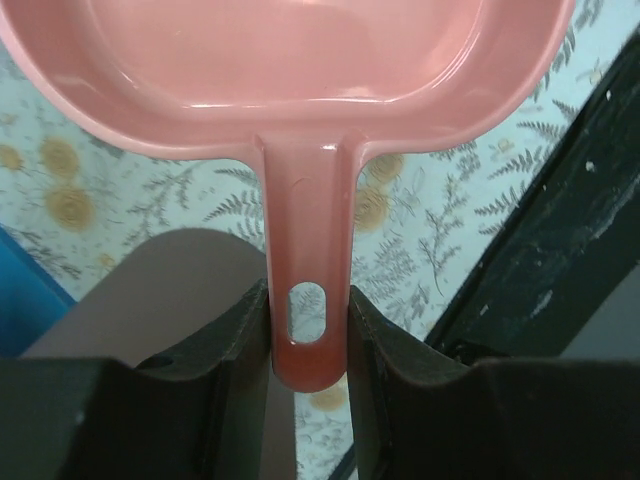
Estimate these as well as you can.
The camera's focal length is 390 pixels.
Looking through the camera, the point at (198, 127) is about 115 mm away.
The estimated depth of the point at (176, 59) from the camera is 114 mm.
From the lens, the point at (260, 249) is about 333 mm away.
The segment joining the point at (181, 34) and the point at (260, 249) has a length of 231 mm.
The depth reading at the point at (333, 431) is 434 mm.
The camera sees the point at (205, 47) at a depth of 114 mm.
